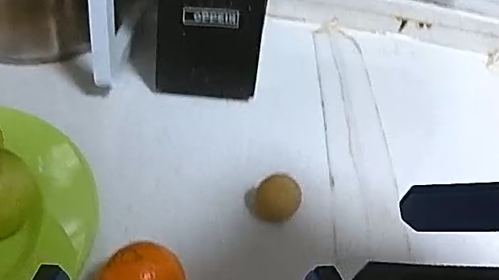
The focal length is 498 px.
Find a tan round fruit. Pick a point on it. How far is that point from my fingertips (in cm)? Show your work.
Where the fingertips would meet: pixel (186, 278), depth ≈ 13.1 cm
Tan round fruit: pixel (278, 196), depth ≈ 28.6 cm
Forward = object depth - fingertip depth = 28.6 - 13.1 = 15.5 cm
Right of the fingertips ≈ 5.3 cm
Down from the fingertips ≈ -0.7 cm
Straight-line distance = sqrt(forward^2 + right^2 + down^2) = sqrt(15.5^2 + 5.3^2 + (-0.7)^2) = 16.4 cm
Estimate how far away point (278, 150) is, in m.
0.351
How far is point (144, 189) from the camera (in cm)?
31.6
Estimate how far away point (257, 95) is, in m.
0.405
